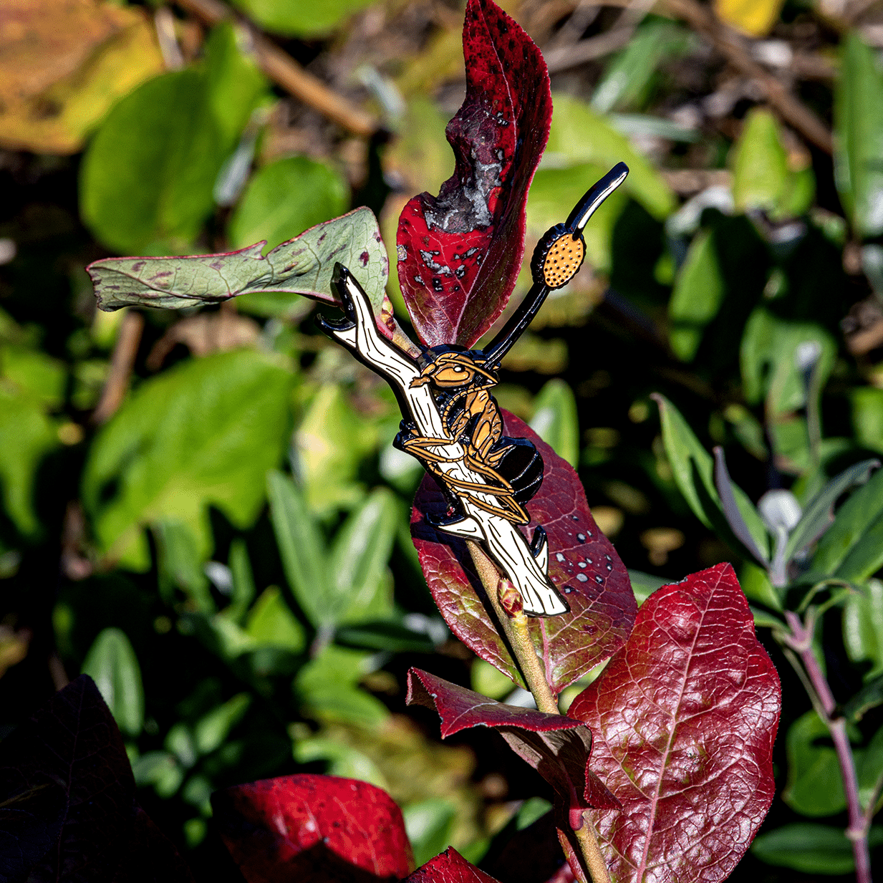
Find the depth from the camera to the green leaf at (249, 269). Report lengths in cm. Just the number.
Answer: 15.3
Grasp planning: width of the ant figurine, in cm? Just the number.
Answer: 2.7
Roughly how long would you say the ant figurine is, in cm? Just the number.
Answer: 5.1
